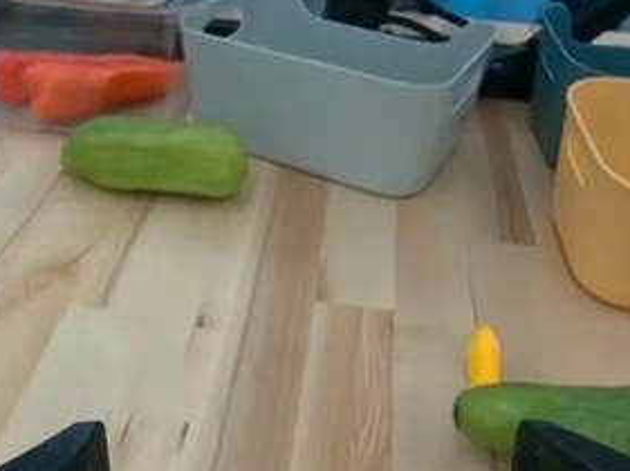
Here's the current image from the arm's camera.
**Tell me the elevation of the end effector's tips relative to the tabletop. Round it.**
17cm

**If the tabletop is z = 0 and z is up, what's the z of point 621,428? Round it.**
3cm

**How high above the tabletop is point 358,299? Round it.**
0cm

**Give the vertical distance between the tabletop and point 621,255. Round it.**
4cm

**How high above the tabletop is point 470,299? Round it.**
0cm

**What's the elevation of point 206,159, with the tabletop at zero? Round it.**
3cm

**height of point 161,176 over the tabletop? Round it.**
2cm

